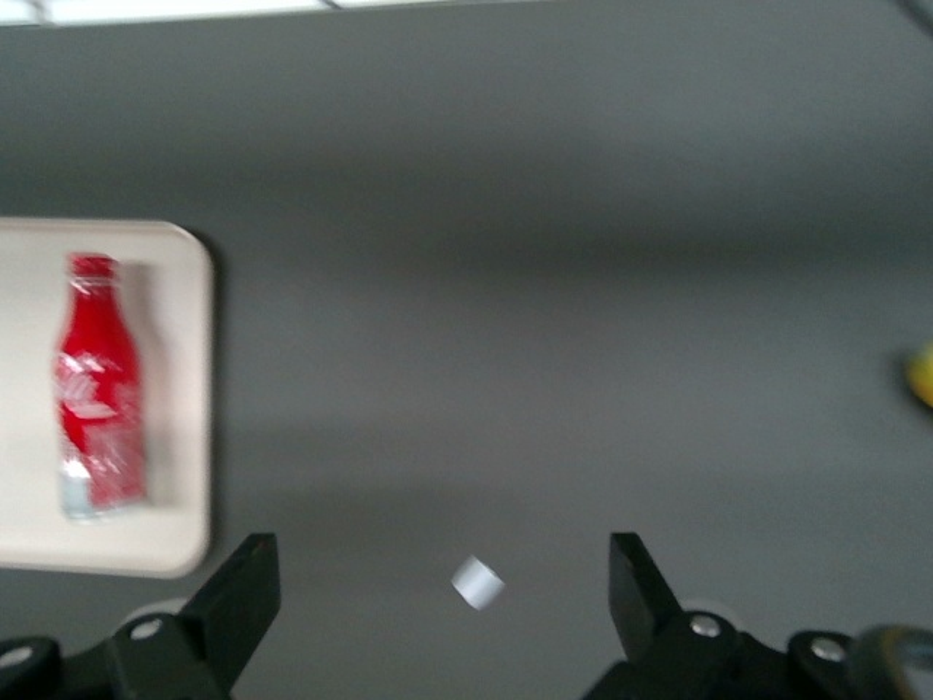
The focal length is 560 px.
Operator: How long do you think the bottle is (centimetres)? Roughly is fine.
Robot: 18 cm
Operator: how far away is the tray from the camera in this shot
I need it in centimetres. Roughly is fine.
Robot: 43 cm
